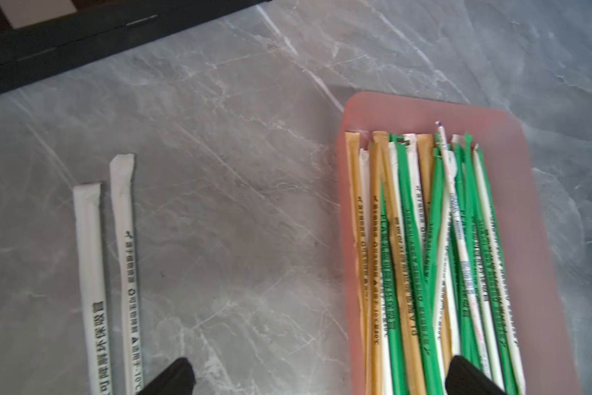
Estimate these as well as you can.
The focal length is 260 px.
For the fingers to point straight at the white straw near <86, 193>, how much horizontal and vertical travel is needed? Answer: 163 mm to the left and 24 mm up
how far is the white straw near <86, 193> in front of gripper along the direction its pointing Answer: 107 mm
